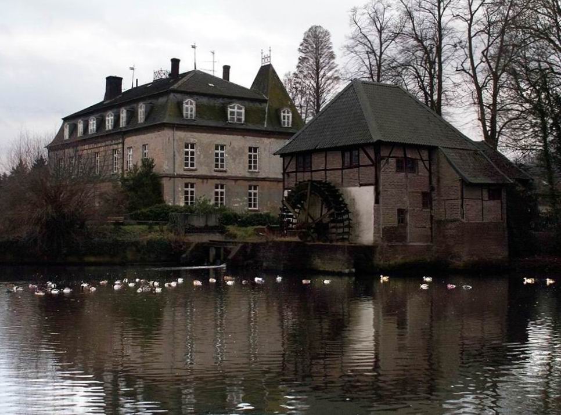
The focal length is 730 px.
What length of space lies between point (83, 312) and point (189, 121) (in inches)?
1014

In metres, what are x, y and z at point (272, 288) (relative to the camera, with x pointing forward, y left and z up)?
(22.73, 0.26, -2.54)

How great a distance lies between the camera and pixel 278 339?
13195 millimetres

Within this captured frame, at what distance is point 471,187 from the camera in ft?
96.8

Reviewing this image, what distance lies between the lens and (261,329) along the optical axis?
14.4 m

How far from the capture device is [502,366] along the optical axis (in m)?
10.9

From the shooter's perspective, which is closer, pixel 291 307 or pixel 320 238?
pixel 291 307

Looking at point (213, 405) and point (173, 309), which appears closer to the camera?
point (213, 405)

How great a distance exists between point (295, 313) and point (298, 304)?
1.82 metres

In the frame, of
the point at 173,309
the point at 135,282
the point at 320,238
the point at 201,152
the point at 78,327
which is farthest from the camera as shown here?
the point at 201,152

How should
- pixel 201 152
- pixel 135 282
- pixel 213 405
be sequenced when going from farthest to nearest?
pixel 201 152, pixel 135 282, pixel 213 405

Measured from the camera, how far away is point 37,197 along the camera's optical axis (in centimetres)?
3191

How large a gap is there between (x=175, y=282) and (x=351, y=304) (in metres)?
6.98

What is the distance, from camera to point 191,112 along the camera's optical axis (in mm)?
41812

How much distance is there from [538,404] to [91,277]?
2094 cm

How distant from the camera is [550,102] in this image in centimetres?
2734

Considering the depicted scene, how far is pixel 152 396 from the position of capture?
905cm

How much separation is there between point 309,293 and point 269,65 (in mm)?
27647

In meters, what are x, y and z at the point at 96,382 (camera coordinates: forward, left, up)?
(9.84, 2.49, -2.36)

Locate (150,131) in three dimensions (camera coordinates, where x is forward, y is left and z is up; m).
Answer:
(41.94, 7.50, 4.38)

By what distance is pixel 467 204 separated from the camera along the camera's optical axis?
29.3 m

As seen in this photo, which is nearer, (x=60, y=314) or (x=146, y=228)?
(x=60, y=314)

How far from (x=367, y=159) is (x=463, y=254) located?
5.33 meters
